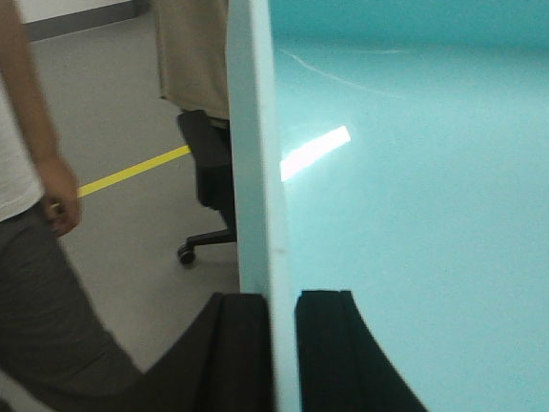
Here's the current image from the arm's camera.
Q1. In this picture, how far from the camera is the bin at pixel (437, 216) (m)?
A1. Approx. 0.215 meters.

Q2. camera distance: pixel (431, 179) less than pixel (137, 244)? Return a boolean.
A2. True

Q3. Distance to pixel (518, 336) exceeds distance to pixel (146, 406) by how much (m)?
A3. Approx. 0.126 meters.

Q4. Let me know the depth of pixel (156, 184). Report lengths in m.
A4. Approx. 1.890 meters.

